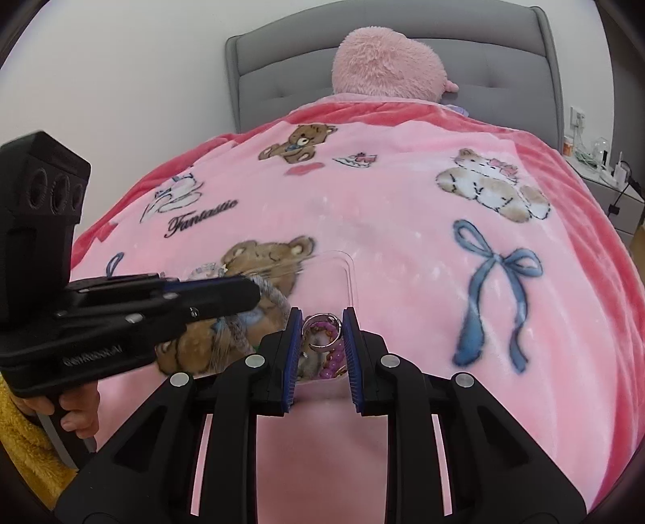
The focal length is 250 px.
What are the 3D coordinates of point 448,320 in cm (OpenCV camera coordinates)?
(11.1, 5.7, 19.1)

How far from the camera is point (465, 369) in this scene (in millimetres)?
156

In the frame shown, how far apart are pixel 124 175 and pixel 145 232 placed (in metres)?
0.588

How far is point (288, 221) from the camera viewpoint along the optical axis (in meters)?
0.374

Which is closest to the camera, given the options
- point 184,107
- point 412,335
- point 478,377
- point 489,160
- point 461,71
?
point 478,377

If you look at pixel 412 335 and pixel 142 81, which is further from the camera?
pixel 142 81

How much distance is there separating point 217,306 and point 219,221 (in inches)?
13.46

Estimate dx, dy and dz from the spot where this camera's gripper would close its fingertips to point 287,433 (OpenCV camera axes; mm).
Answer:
(-27, 100, 22)

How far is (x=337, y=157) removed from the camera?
0.532m

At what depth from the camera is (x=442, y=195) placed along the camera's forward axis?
0.332 metres

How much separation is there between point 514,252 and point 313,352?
0.835ft

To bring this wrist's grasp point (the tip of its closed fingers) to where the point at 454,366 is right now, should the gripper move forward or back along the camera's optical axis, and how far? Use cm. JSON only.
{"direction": "forward", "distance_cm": 3.3}

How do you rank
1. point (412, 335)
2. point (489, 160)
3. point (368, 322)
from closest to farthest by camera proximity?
point (412, 335)
point (368, 322)
point (489, 160)

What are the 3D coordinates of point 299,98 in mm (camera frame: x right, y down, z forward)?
(-95, -678, 927)

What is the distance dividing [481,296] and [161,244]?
504 millimetres

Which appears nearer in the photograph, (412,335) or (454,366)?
(454,366)

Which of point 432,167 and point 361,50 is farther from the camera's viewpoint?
point 361,50

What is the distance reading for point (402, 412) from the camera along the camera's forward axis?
0.055m

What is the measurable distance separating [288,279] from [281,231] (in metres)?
0.102

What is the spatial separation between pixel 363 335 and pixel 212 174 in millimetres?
644

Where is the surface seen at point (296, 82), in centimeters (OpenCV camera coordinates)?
(-10.9, -76.4, 90.2)

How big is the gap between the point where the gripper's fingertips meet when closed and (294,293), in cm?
13.6

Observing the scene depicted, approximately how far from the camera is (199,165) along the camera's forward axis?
707 millimetres

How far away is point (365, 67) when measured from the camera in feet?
2.100

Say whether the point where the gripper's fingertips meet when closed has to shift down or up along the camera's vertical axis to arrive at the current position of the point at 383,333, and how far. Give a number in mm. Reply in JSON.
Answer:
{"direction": "down", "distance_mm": 32}

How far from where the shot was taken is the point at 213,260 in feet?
1.123

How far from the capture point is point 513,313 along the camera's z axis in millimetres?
181
